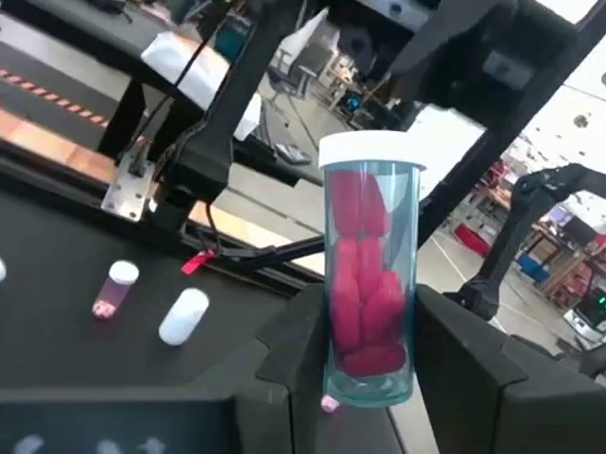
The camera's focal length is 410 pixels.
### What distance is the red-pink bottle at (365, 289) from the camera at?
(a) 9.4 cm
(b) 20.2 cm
a

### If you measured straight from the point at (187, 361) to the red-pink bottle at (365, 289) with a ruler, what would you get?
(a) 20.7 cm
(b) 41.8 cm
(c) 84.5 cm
b

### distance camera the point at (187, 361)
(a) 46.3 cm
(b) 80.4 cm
a

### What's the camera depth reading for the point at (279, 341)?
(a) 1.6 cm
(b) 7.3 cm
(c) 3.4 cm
b

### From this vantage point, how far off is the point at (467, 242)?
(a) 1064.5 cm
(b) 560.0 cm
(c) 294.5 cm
b

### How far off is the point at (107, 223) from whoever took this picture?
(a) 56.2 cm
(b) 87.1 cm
a

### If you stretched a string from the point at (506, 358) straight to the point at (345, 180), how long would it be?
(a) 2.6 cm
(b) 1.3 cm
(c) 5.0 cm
c

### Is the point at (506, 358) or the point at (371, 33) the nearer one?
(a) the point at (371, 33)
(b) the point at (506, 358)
b

